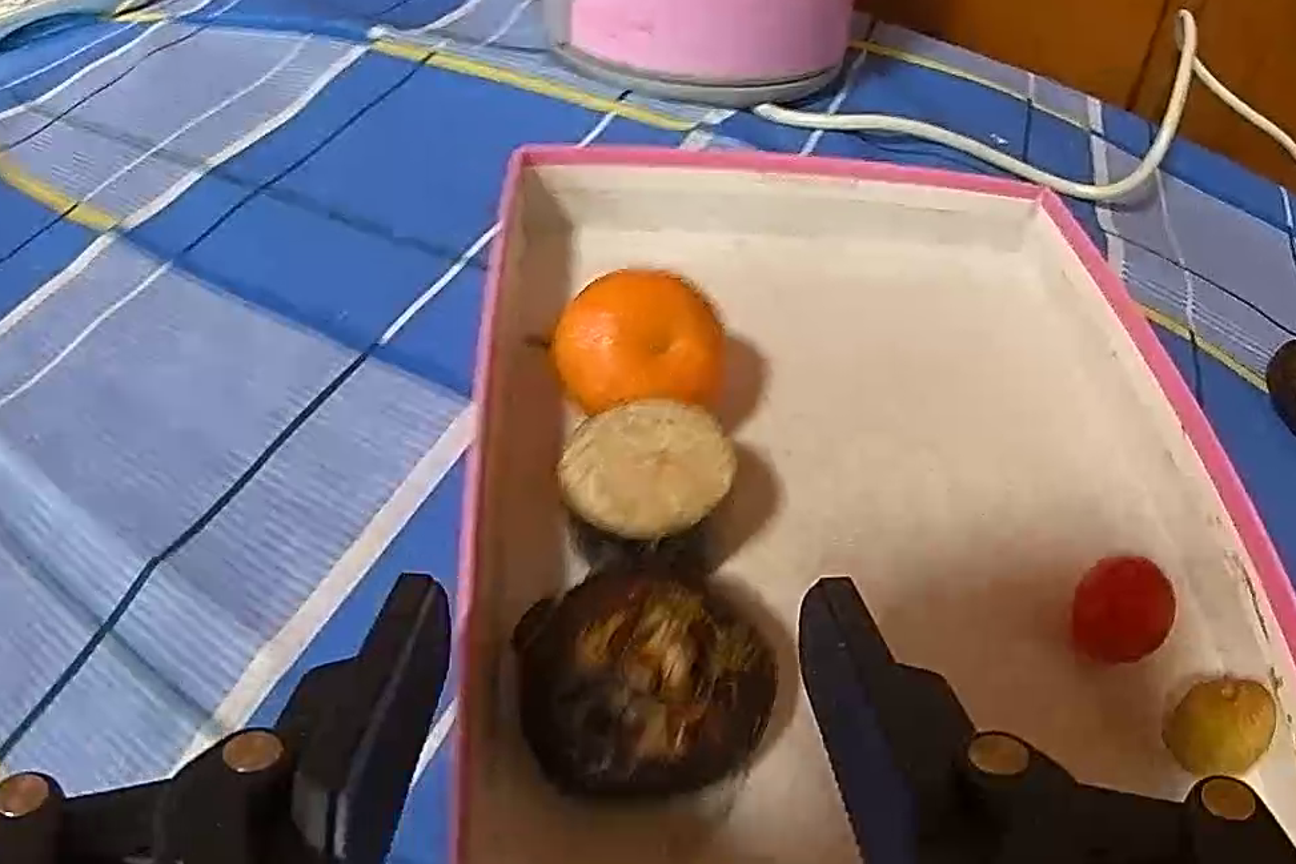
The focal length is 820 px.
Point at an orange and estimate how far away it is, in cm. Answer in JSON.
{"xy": [638, 334], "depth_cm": 18.4}
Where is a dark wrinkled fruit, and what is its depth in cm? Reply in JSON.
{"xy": [645, 690], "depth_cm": 13.3}
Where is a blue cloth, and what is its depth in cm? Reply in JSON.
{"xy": [68, 358], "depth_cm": 21.6}
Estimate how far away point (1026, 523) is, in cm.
19.2
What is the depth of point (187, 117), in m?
0.325
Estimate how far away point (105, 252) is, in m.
0.255
